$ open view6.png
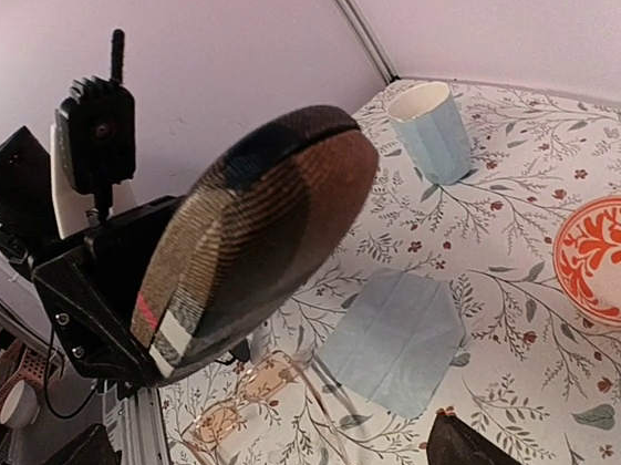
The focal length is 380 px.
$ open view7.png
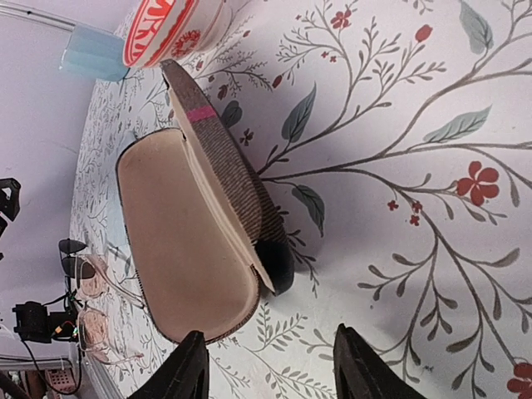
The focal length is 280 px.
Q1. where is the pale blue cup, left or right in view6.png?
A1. Right

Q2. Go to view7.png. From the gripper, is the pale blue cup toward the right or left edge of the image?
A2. Left

